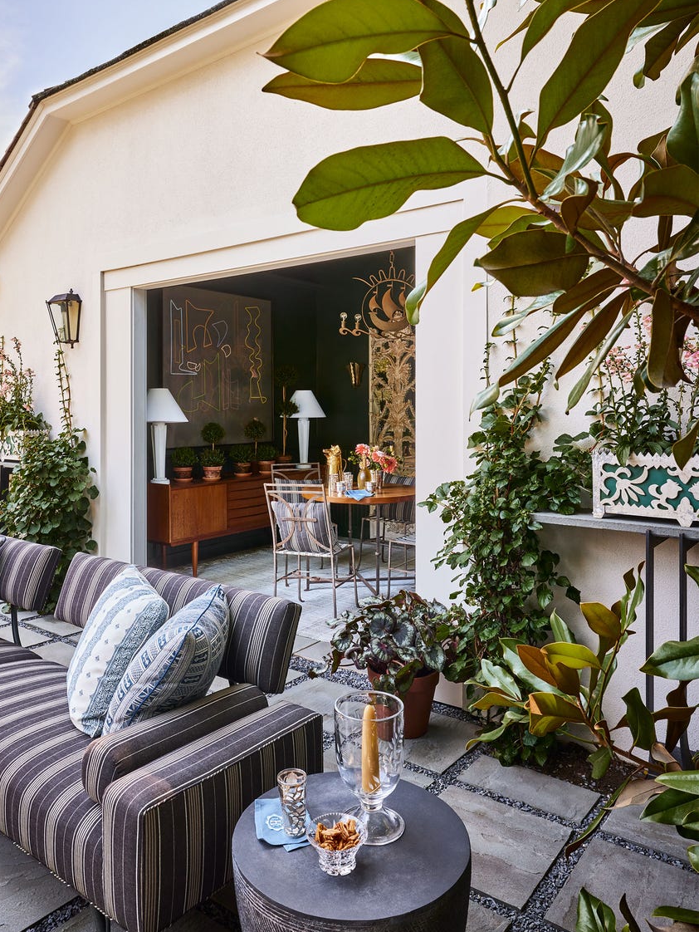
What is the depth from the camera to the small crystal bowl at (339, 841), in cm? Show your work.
Edge pixels: (336, 813), (336, 876)
Real size across the view ≈ 13.4 cm
Size in pixels = 876 - 813 = 63 px
Focal length ≈ 680 px
Distance = focal length · real size / size in pixels = 680 · 13.4 / 63 = 144.6 cm
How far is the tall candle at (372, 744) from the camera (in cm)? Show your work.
Edge pixels: (371, 704), (370, 793)
Real size across the view ≈ 20.7 cm
Size in pixels = √((371 - 370)² + (793 - 704)²) = 89 px
Distance = focal length · real size / size in pixels = 680 · 20.7 / 89 = 158.2 cm
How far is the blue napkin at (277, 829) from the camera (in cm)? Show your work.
Edge pixels: (255, 800), (294, 849)
Real size across the view ≈ 15.0 cm
Size in pixels = √((294 - 255)² + (849 - 800)²) = 63 px
Distance = focal length · real size / size in pixels = 680 · 15.0 / 63 = 161.9 cm
